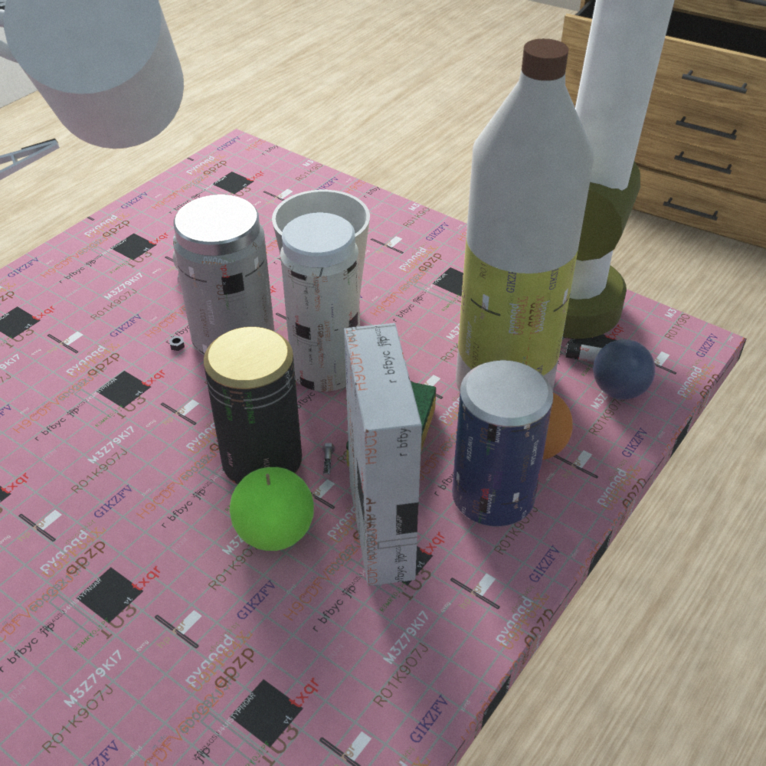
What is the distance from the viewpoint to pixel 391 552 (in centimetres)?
67.4

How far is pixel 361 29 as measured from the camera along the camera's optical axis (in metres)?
3.35

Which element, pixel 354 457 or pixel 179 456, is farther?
pixel 179 456

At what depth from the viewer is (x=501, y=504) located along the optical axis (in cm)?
71.3

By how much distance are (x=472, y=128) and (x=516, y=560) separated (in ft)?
7.64

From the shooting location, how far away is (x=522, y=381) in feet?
2.23

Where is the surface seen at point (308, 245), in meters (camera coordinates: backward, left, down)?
(-0.743, 0.058, -0.108)

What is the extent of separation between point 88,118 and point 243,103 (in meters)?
2.49

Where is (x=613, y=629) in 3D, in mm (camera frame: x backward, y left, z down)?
(-1638, -399, 425)

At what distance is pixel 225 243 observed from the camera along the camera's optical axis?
2.555 feet

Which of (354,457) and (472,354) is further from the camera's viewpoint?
(472,354)

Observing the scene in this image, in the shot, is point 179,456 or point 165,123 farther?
point 179,456

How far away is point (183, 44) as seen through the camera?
10.701ft

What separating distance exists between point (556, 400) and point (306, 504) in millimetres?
219

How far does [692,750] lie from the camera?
148.5 cm

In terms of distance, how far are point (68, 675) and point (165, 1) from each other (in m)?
3.34

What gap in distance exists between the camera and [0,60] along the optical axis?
287.0cm
